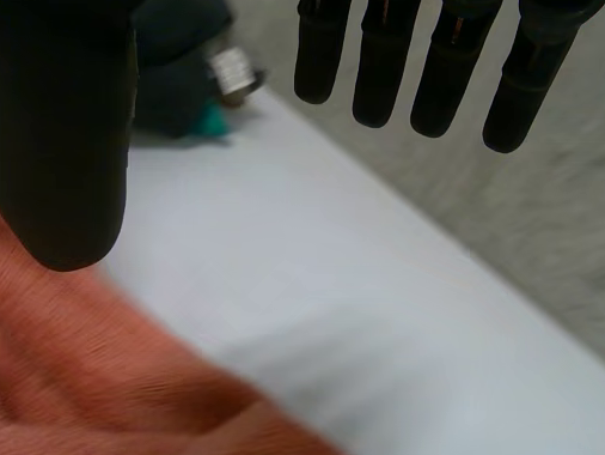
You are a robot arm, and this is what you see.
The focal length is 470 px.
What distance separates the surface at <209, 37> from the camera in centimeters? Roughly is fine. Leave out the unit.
44
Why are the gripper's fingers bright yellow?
They aren't yellow; they're black.
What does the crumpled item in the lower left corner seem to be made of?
It seems to be made of soft fabric.
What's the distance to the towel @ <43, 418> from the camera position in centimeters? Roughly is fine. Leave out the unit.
19
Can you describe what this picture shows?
Black robotic fingers hang over a white surface with an orange cloth on it, with some blurry dark objects at the far end and a grey floor beyond.
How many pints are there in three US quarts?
There are six pints in three US quarts.
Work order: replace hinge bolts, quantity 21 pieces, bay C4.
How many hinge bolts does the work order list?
21 pieces
